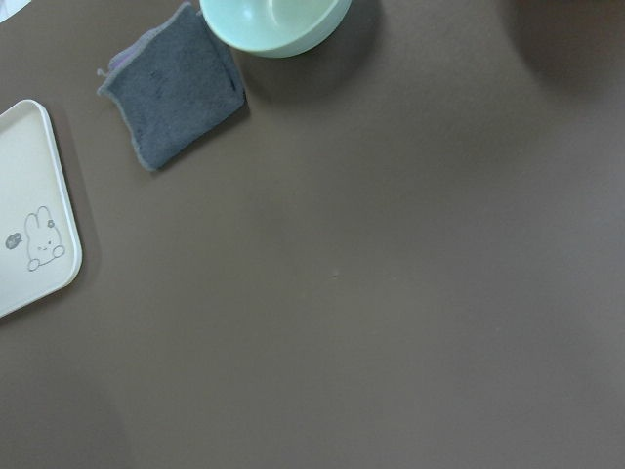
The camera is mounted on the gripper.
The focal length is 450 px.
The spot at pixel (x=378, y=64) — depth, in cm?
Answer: 37 centimeters
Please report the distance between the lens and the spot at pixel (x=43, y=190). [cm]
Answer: 49 centimeters
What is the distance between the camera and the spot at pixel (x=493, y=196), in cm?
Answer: 33 centimeters
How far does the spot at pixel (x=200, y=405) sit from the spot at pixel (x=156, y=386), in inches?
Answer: 2 inches
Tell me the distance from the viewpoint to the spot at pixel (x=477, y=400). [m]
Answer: 0.33 meters
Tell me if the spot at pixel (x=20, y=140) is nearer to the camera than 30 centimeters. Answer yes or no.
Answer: no
